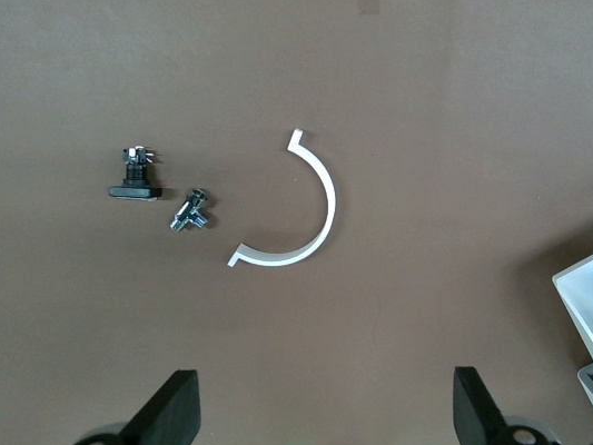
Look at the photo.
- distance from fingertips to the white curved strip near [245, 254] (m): 0.414
